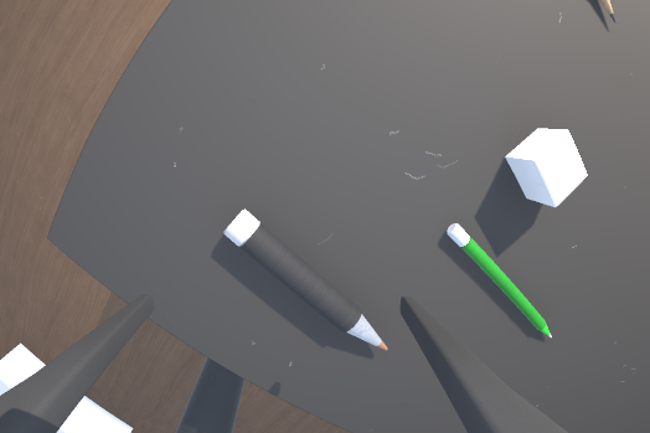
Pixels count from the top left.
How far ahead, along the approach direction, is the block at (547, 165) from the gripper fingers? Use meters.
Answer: Approximately 0.04 m.
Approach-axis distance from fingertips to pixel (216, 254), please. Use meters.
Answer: Approximately 0.07 m.
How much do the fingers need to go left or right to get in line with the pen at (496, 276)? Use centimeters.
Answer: Right: 14 cm.
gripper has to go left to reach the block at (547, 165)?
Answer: No.
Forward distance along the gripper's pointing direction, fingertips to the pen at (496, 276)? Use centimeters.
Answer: Approximately 6 cm.
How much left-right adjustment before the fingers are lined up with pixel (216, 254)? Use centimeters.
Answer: Left: 4 cm.
